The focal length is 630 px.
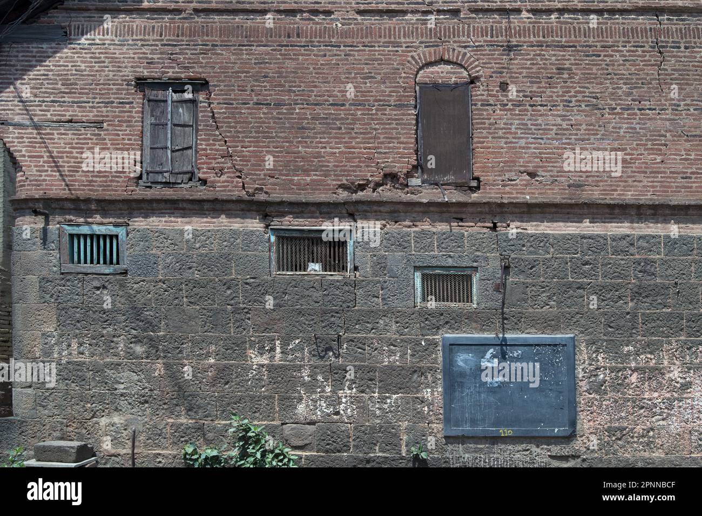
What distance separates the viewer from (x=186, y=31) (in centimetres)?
848

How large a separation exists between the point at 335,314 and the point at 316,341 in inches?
16.5

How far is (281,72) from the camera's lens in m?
8.45

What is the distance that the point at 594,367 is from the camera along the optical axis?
8.07 m

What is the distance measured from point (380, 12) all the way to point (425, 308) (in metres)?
4.02

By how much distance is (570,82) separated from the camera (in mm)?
8430

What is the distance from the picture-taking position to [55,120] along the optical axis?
27.3 ft

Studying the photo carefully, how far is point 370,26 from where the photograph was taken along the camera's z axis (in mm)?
8508

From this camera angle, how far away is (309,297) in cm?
815

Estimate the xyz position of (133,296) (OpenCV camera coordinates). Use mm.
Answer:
(-2800, 494, 8148)

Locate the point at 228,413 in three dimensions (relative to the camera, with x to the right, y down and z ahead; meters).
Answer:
(-1.56, 1.97, 8.03)

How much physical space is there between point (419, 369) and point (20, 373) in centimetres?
508

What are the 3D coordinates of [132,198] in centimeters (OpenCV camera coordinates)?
(-282, -77, 816)

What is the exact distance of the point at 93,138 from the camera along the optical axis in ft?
27.3

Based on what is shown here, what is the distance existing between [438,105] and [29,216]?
5559mm

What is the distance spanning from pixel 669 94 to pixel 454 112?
2864mm

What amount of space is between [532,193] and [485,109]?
4.19 feet

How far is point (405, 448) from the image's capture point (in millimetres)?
8008
